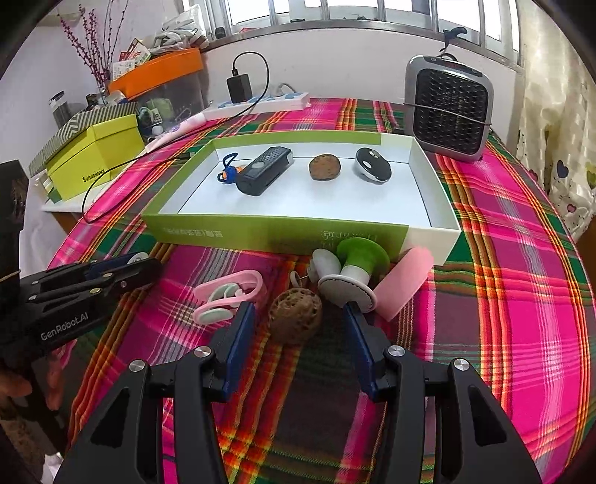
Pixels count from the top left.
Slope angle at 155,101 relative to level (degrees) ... 89°
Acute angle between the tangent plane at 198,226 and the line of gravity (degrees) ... 1°
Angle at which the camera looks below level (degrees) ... 48°
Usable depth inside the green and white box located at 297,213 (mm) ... 35mm
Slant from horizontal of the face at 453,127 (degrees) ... 85°
